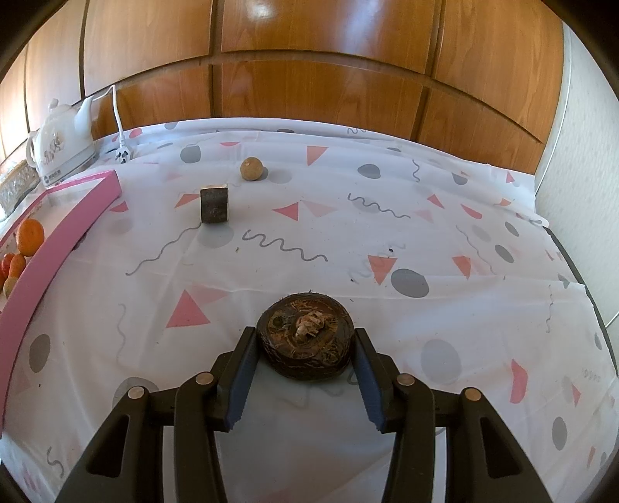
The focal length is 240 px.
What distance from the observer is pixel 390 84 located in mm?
301

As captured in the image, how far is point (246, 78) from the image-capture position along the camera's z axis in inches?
12.05

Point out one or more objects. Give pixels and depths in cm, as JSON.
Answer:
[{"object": "patterned tablecloth", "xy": [426, 217], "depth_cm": 22.5}, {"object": "small tan ball-shaped fruit", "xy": [252, 168], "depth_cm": 23.3}]

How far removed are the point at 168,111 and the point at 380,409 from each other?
1.767 ft

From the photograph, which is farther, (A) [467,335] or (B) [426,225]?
(B) [426,225]

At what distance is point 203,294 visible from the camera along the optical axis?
136mm

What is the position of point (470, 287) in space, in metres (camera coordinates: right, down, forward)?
(0.137, 0.014, 0.162)

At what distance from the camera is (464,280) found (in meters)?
0.17

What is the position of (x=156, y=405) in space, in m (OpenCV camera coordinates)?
(-0.054, 0.049, 0.063)

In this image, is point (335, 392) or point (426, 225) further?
point (426, 225)

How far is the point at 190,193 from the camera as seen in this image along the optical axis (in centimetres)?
21.6

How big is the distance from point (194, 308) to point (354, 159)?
24.5 cm

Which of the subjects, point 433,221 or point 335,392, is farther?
point 433,221

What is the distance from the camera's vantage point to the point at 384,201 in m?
0.24

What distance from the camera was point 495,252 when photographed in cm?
20.2

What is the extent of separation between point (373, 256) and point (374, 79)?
34.7cm

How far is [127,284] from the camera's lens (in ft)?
0.43

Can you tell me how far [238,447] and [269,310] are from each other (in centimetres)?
6.9
